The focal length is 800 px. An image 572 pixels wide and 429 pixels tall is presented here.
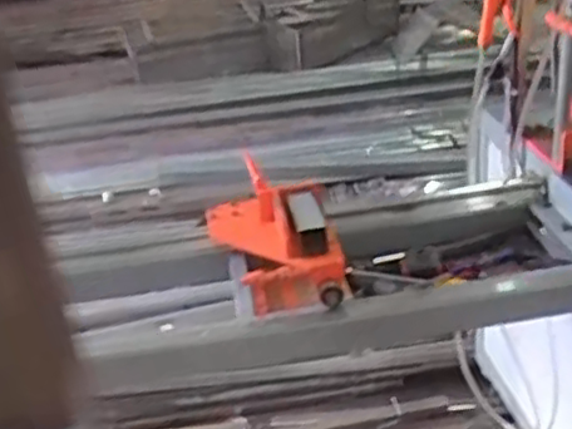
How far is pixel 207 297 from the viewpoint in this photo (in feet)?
7.178

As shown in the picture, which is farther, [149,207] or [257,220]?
[149,207]

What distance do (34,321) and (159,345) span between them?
850 mm

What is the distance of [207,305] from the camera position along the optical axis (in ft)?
7.200

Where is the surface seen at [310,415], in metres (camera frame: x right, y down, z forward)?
(0.058, 0.480, 1.889)

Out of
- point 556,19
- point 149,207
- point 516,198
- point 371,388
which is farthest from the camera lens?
point 149,207

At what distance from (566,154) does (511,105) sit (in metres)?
0.178

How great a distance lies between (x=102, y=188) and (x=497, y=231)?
1814 millimetres

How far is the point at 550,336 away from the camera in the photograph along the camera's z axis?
146.1 cm

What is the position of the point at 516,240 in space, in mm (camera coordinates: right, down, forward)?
(385, 43, 1340)

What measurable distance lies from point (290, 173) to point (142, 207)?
20.76 inches

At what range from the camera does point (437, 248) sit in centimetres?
133.4

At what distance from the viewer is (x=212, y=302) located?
2203mm

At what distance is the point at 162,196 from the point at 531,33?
5.449ft

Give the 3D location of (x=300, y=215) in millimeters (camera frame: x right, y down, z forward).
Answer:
(23, 1, 1301)

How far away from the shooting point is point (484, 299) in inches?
45.93

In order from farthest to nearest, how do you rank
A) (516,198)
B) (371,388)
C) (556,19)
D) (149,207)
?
1. (149,207)
2. (371,388)
3. (516,198)
4. (556,19)

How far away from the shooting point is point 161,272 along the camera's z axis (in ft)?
4.460

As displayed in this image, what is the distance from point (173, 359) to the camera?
104.2cm

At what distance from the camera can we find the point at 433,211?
56.15 inches

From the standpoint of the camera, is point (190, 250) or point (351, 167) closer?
point (190, 250)

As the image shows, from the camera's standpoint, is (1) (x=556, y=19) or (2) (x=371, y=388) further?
(2) (x=371, y=388)

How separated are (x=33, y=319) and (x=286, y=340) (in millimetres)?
883
